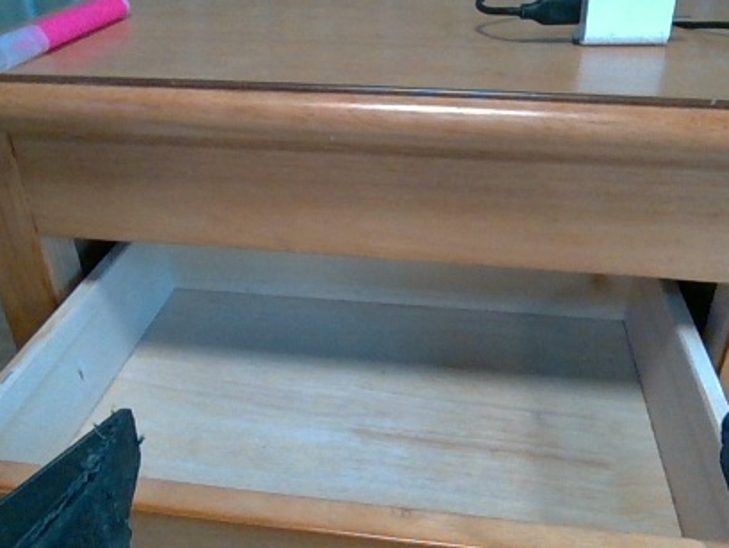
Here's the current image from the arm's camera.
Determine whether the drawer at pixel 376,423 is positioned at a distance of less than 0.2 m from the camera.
no
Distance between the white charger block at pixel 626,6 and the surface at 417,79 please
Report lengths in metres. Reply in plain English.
From the white charger block at pixel 626,6 to the surface at 417,79 it is 0.123 m.
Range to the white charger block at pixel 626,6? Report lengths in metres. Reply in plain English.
From the viewpoint of this photo, the white charger block at pixel 626,6 is 0.355 m away.
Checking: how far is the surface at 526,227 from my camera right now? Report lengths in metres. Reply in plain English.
From the lens, the surface at 526,227 is about 0.332 m away.
